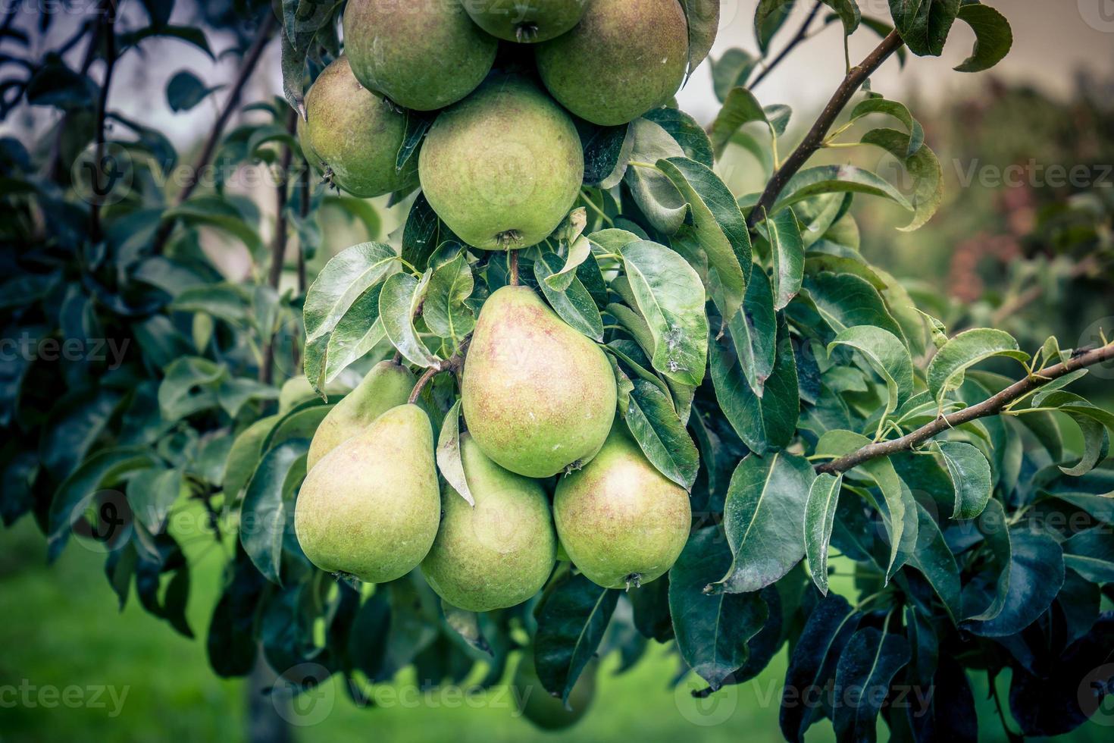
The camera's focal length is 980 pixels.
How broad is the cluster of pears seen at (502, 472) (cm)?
17.1 cm
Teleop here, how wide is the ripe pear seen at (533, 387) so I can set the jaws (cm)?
6.6 cm
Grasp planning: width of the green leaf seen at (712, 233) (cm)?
3.7 cm
